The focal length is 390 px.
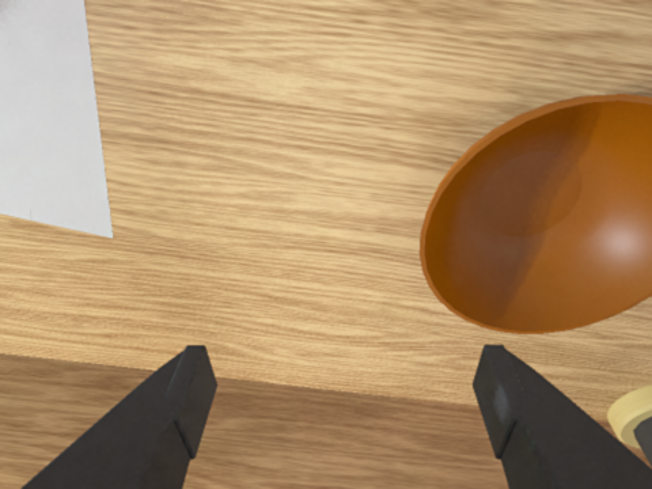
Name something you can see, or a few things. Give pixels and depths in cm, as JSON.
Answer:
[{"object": "bowl", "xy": [572, 213], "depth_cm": 26.0}]

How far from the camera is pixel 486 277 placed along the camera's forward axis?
10.85 inches

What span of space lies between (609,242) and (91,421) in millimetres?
650

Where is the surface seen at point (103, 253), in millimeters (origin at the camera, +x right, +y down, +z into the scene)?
(-180, 7, 320)

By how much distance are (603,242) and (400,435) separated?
1.423 ft

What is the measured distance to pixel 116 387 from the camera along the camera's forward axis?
0.598 metres

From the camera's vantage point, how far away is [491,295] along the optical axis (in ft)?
0.892

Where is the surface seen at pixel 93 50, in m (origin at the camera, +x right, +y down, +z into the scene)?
(-0.135, -0.113, 0.230)

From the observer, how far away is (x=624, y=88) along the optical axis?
21.6cm

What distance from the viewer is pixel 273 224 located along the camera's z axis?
0.953 feet

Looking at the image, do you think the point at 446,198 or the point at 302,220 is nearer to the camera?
the point at 446,198

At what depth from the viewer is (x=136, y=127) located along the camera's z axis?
0.255 metres

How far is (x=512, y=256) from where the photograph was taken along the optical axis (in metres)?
0.279

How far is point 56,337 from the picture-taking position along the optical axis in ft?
1.276

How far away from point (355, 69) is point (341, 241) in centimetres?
12.2

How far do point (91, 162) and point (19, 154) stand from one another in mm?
49
